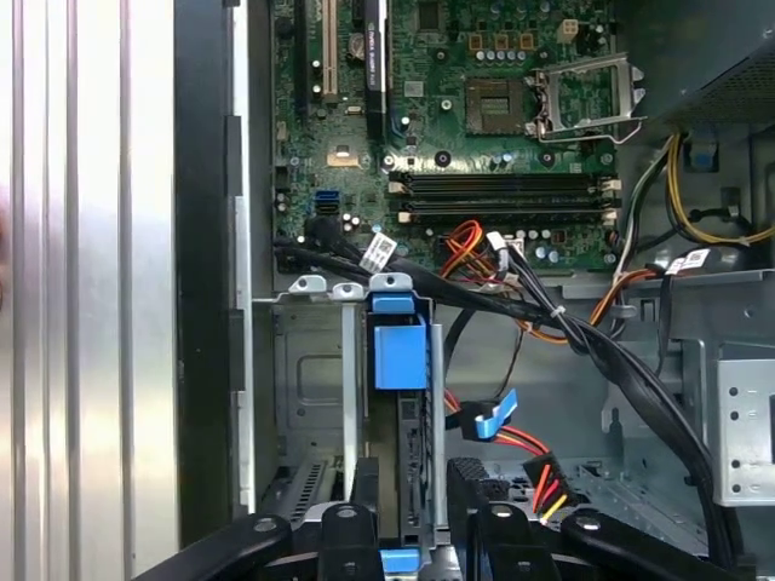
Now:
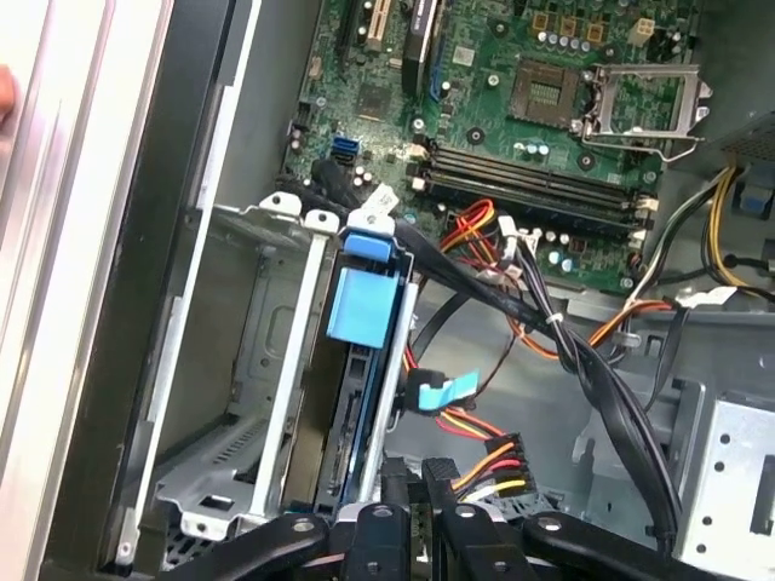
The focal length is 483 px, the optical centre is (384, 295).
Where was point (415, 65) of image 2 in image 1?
[379, 116]
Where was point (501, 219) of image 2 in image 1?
[490, 235]
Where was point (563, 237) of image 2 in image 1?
[544, 232]
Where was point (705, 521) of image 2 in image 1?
[734, 464]
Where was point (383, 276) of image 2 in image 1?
[411, 325]
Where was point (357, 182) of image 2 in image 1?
[347, 227]
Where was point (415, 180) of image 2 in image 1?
[401, 215]
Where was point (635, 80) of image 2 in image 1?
[572, 75]
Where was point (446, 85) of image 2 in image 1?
[405, 120]
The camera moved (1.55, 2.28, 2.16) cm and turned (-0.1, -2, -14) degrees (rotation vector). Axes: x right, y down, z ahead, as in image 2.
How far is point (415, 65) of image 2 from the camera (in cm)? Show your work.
Same point in image 1: (379, 116)
Lens distortion: small
Corrected for the turn = (379, 116) rotated by (0.1, 2, 14) degrees = (439, 121)
Parallax in y = 121 - 65 = 56 px
Pixels from centre = 121 - 295 = -174 px
Depth = (focal length * move down - pixels from centre * move ahead) / parallax = (483 * 2.28 - (-174) * 2.16) / 56 = (1101.24 - (-375.84)) / 56 = 1477.08 / 56 = 26.4 cm
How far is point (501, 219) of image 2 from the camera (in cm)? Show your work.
Same point in image 1: (490, 235)
Lens distortion: small
Corrected for the turn = (490, 235) rotated by (0.1, 2, 14) degrees = (519, 263)
Parallax in y = 263 - 219 = 44 px
Pixels from centre = 263 - 295 = -32 px
Depth = (focal length * move down - pixels from centre * move ahead) / parallax = (483 * 2.28 - (-32) * 2.16) / 44 = (1101.24 - (-69.12)) / 44 = 1170.36 / 44 = 26.6 cm
